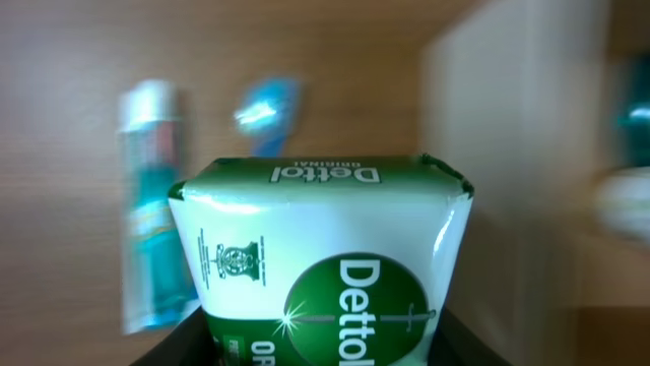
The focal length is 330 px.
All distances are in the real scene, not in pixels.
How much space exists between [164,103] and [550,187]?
0.270 m

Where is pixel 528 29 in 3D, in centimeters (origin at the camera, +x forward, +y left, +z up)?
(22.8, -14.1, 10.7)

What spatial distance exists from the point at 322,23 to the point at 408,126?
8.7 cm

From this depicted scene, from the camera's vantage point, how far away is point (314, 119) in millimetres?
215

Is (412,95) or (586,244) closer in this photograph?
(412,95)

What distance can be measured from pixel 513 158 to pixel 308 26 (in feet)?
0.547

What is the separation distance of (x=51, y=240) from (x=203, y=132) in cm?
11.3

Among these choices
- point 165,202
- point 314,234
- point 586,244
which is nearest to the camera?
point 314,234

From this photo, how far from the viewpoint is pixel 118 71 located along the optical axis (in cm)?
19.9

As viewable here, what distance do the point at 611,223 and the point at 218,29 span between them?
1.014 feet

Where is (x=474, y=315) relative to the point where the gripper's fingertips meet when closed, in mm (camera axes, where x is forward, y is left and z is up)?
(139, -107, -60)

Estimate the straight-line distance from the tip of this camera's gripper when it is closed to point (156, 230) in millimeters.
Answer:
135

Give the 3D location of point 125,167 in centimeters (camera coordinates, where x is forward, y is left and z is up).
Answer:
(20.2, 12.4, 1.0)

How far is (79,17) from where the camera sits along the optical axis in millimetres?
195

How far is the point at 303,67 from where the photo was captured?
212mm

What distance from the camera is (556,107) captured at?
0.233 m

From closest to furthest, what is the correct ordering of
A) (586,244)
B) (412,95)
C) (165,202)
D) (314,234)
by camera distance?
(314,234) → (165,202) → (412,95) → (586,244)

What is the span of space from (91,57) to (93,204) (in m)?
0.089

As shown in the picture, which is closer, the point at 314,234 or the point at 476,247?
the point at 314,234

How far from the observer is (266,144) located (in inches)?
8.33

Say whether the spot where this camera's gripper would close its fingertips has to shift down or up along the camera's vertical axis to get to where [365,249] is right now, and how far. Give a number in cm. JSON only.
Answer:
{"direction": "up", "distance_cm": 2.3}

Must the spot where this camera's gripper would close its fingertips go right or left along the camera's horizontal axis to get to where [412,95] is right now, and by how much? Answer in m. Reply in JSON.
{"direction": "right", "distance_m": 0.059}

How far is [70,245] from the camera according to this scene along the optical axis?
201mm

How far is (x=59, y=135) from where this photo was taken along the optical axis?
0.647 ft

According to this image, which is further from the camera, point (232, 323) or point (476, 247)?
point (476, 247)

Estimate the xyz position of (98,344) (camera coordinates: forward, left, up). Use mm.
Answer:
(205, 144, -101)

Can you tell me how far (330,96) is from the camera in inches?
8.47
